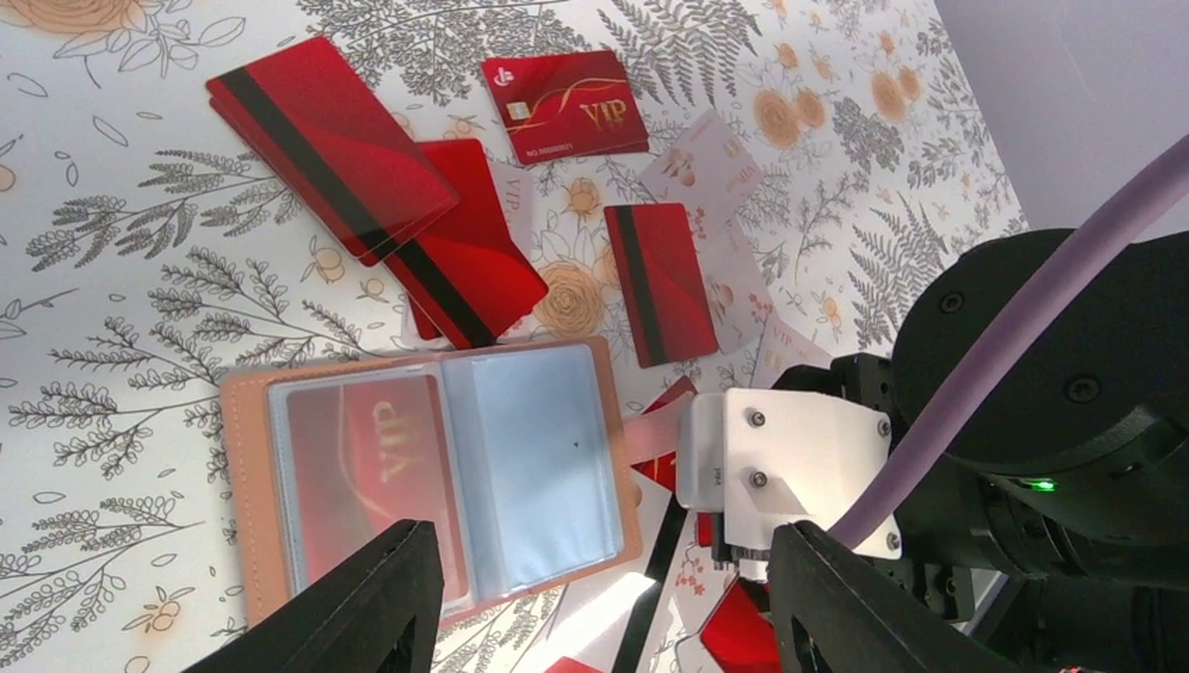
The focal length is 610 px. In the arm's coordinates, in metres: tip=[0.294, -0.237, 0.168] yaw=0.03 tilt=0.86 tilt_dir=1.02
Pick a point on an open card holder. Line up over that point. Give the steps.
Open card holder: pixel (246, 478)
Spot straight below the gripper: (384, 518)
Error right in the image ≈ -0.048 m
Error up in the image ≈ 0.014 m
Image right, in the arm's axes = (cos(yaw), sin(yaw)) = (cos(0.03), sin(0.03)) = (1.000, 0.030)
Image up, in the arm's axes = (-sin(yaw), cos(yaw)) = (-0.030, 1.000)
Move = error right × image right + error up × image up = -0.048 × (1.000, 0.030) + 0.014 × (-0.030, 1.000) = (-0.048, 0.013) m
Target = tip + move = (0.294, -0.237) + (-0.048, 0.013) = (0.246, -0.224) m
Distance to move = √((-0.048)² + 0.013²) = 0.050 m
Lined up already (within 0.02 m)? 0.050 ≥ 0.02, so no
